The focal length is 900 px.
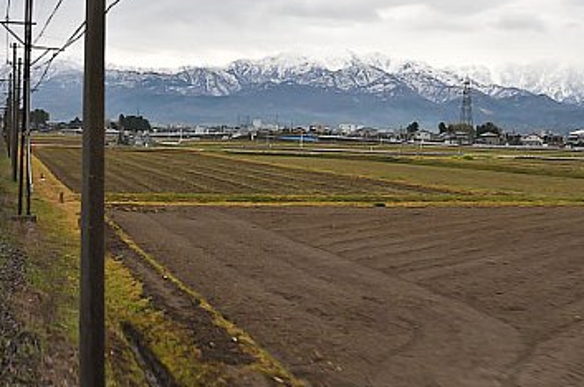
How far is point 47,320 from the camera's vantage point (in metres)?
13.9

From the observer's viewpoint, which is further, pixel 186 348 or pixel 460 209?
pixel 460 209

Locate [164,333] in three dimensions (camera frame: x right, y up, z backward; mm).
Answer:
(-1769, -1964, -13253)

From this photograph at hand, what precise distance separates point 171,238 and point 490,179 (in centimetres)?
3748

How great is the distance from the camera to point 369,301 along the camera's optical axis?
16018 millimetres

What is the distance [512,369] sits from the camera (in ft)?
37.8

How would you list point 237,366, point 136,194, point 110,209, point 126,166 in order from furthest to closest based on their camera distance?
1. point 126,166
2. point 136,194
3. point 110,209
4. point 237,366

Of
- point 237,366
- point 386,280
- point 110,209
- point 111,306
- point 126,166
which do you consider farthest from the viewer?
point 126,166

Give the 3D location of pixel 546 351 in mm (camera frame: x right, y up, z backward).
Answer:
(3547, -2210, -12405)

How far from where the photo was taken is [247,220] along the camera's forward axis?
30.1 meters

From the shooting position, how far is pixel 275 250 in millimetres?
22747

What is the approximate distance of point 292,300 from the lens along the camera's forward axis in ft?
53.1

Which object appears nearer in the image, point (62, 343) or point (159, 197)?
point (62, 343)

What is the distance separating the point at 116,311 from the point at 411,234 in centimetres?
1351

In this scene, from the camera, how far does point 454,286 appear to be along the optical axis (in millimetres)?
17520

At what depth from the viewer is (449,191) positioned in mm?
46601

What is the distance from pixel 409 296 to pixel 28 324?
6549 millimetres

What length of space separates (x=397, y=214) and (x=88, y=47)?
2542 centimetres

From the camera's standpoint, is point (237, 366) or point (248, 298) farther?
point (248, 298)

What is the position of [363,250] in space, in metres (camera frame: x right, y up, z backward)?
(1.81, -1.44, -22.88)

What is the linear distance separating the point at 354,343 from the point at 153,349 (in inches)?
109

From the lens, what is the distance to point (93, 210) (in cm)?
868

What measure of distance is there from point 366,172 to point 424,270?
4356 centimetres
